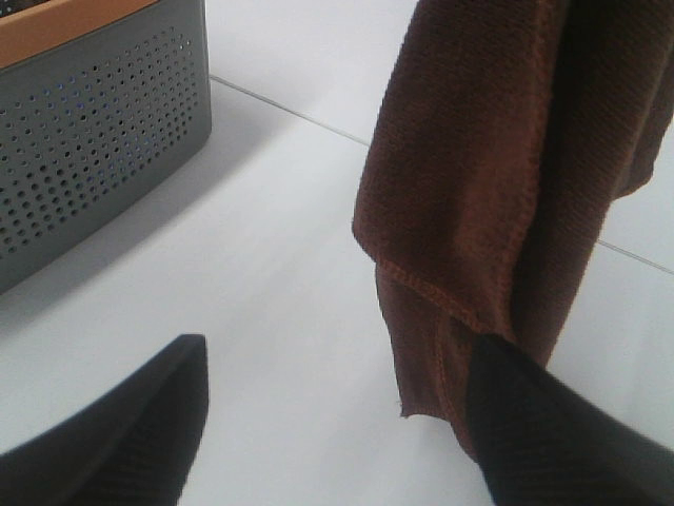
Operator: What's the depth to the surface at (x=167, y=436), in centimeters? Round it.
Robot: I'd estimate 9 centimeters.
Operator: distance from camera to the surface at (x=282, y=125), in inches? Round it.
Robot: Somewhere near 23 inches.
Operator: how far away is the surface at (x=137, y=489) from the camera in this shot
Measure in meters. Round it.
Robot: About 0.08 meters.
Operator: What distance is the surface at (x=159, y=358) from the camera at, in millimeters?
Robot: Its depth is about 103 millimeters.
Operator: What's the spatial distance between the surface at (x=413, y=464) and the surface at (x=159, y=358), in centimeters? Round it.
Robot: About 28 centimeters apart.
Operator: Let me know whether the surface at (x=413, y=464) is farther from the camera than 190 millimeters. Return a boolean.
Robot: True
